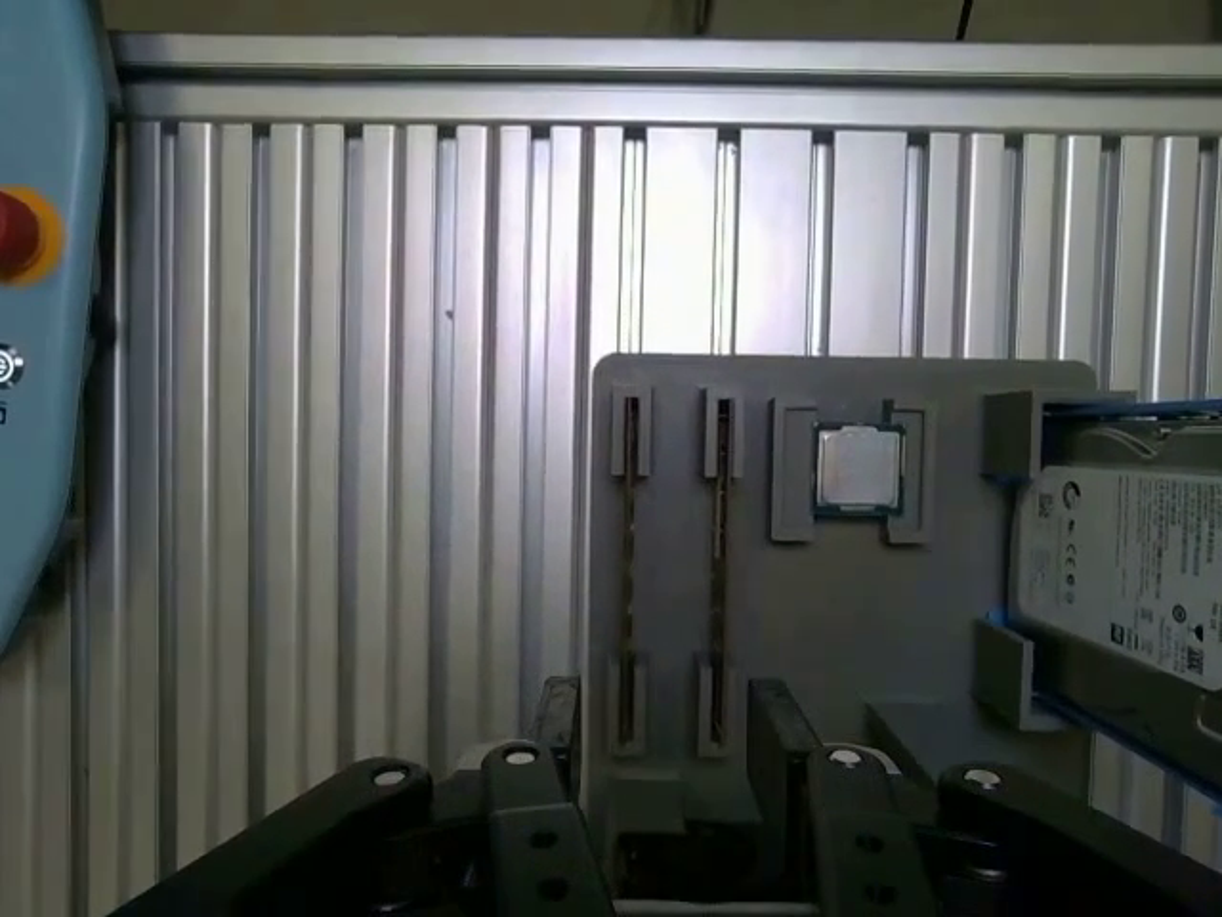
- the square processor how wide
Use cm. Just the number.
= 3.5
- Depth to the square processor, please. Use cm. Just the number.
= 29.8
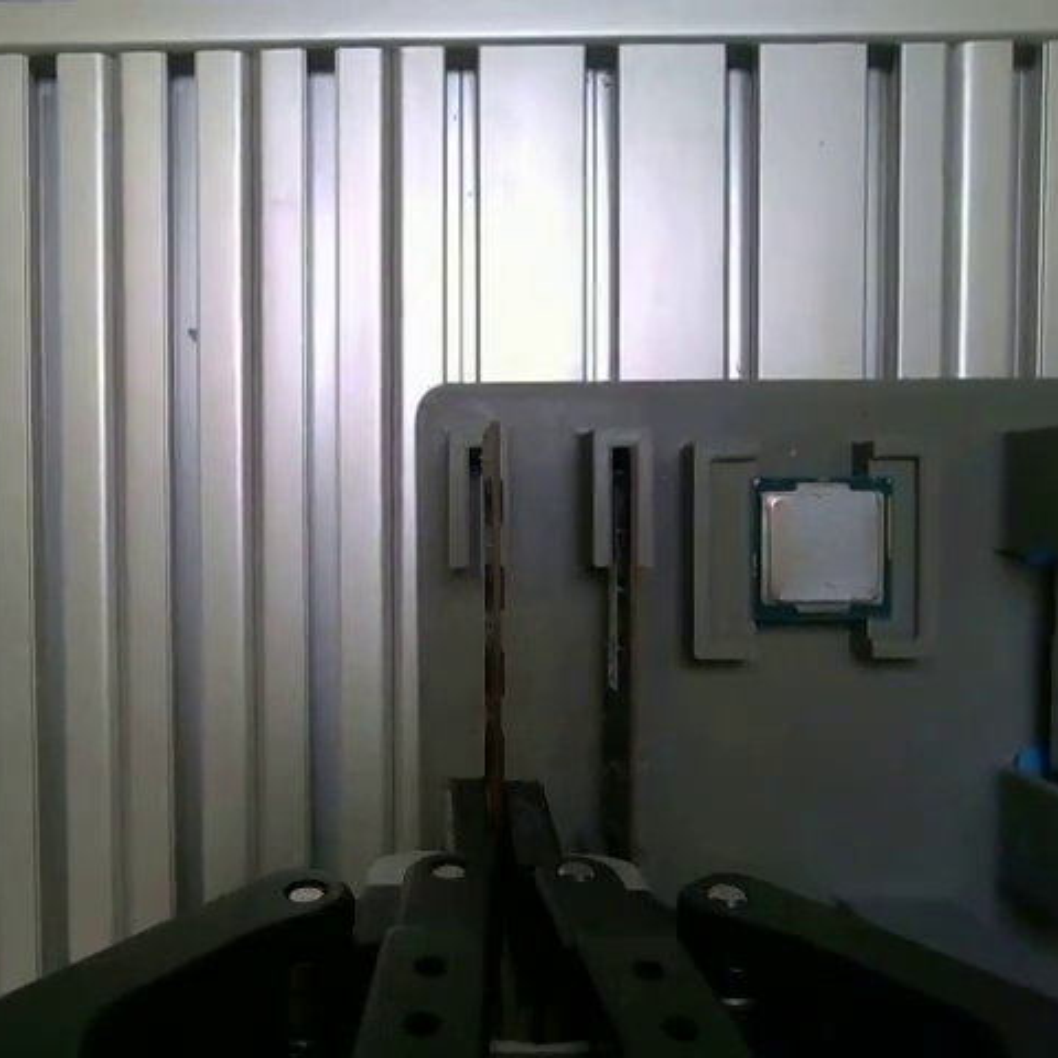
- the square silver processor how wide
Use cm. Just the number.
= 3.2
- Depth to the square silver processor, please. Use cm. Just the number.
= 22.4
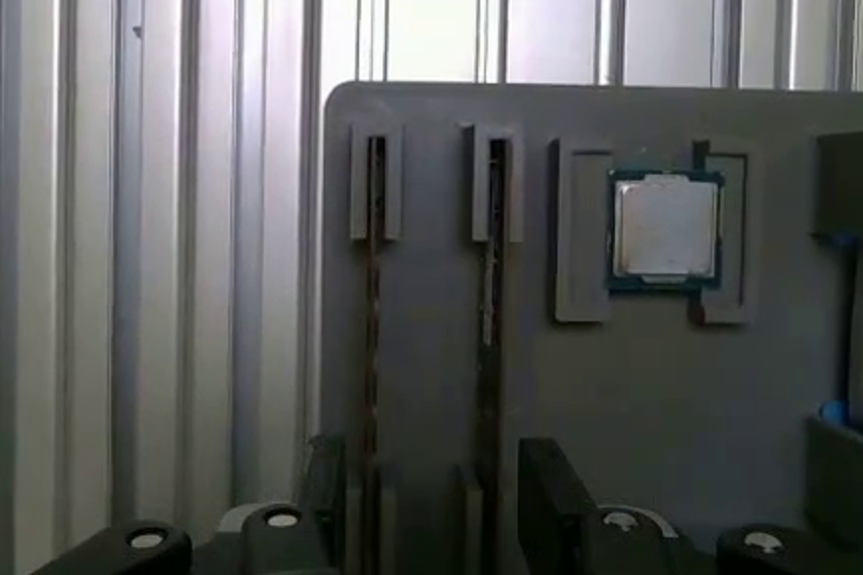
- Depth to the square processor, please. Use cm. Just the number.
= 24.2
